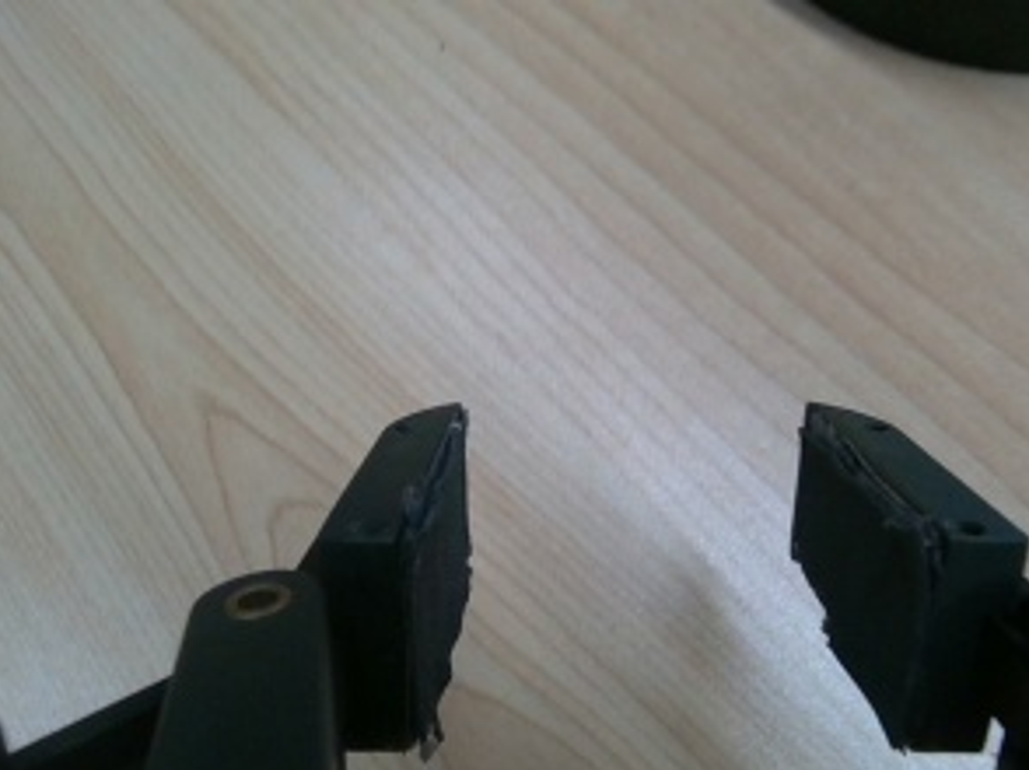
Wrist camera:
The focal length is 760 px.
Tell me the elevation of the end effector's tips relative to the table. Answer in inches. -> About 1.7 inches
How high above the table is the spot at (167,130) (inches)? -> About 0.0 inches
